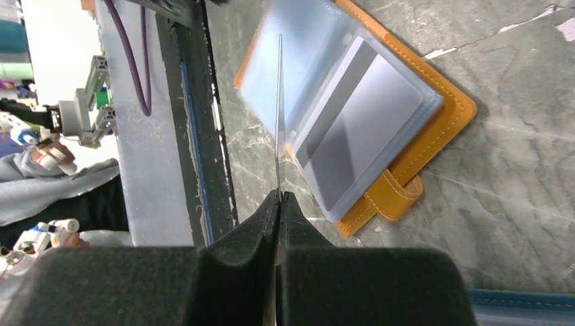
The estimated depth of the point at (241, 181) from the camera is twenty-eight centimetres.
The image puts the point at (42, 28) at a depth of two hundred centimetres.
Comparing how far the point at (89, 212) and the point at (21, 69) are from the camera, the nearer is the point at (89, 212).
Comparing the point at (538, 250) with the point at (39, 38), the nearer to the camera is the point at (538, 250).
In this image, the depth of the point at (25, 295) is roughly three centimetres.
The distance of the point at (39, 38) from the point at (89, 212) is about one hundred eighty centimetres.
